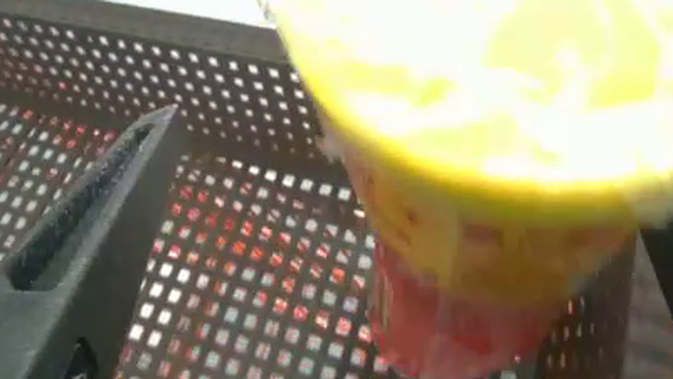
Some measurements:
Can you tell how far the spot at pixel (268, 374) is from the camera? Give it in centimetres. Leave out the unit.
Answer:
26.8
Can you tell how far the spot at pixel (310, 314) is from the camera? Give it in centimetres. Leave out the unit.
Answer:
27.8
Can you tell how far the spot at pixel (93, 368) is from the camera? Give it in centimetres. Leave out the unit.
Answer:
8.7
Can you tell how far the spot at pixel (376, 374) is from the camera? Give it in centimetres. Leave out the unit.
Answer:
26.2
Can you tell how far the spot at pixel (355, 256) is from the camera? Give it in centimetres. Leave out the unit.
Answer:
28.6
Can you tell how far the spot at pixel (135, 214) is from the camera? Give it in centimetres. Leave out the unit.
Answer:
10.3
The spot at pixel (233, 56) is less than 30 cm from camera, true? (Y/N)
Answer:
Y
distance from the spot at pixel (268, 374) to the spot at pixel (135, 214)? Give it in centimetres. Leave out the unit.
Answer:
18.5
